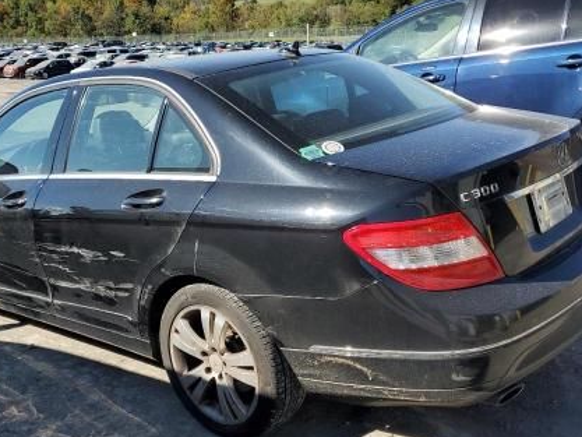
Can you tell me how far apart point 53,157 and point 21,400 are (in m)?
1.29

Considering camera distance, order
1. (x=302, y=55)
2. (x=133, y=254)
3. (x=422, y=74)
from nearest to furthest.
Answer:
(x=133, y=254), (x=302, y=55), (x=422, y=74)

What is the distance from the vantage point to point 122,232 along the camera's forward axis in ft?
11.0

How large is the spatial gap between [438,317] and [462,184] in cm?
49

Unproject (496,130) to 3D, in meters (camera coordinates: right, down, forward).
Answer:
(0.90, -0.39, 3.25)

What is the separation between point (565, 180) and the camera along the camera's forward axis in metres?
3.18

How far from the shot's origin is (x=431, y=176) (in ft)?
8.74

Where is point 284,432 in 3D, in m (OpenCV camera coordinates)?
(-0.03, 0.96, 3.26)

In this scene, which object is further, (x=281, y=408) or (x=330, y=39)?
(x=330, y=39)

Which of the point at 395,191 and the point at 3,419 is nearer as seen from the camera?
the point at 395,191

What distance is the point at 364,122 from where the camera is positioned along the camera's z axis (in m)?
3.35

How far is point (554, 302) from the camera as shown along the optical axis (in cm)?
279

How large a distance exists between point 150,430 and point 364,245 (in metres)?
1.46

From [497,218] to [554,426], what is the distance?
42.8 inches

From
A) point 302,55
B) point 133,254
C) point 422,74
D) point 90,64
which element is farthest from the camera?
point 90,64

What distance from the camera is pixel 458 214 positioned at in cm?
261

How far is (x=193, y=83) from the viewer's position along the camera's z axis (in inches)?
131

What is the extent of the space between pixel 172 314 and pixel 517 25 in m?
4.20

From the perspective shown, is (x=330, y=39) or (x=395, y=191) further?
(x=330, y=39)

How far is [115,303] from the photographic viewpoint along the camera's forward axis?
3505 millimetres

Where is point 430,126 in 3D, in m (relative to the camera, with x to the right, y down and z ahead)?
(0.64, -0.42, 3.34)

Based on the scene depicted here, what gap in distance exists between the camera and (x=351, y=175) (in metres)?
2.75

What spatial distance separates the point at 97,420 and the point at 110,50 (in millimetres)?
63440
